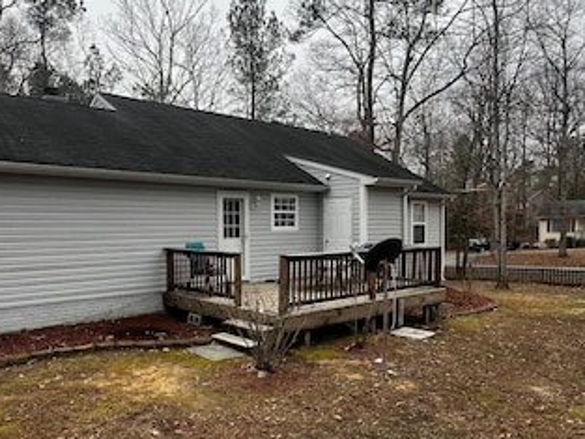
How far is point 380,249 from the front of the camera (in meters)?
7.38

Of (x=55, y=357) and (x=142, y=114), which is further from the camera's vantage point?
(x=142, y=114)

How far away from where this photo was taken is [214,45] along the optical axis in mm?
22656

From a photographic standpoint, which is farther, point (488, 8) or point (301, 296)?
point (488, 8)

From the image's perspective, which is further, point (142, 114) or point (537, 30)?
point (537, 30)

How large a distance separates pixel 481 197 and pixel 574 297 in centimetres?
1231

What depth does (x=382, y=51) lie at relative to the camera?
67.7 feet

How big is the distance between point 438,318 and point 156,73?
1685 cm

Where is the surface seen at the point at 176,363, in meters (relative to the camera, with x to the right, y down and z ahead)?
(-1.65, 2.02, 6.61)

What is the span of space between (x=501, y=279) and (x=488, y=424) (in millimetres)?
12072

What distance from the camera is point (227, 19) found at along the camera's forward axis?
23.0 metres

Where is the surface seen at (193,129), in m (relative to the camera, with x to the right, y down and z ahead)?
(-2.72, -2.36, 13.02)

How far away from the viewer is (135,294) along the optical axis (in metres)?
9.15

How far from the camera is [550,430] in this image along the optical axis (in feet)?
15.8

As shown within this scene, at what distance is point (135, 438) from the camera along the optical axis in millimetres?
4231

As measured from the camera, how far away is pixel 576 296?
14.6m

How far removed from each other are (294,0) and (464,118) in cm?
1258

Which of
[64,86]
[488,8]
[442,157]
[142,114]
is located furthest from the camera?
[442,157]

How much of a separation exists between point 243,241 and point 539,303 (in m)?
7.74

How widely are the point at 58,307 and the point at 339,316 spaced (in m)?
4.83

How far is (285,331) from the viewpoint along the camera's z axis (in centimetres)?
716

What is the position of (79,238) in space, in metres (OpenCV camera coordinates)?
(-3.87, 0.35, 8.46)

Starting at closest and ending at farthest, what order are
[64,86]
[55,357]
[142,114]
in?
[55,357], [142,114], [64,86]
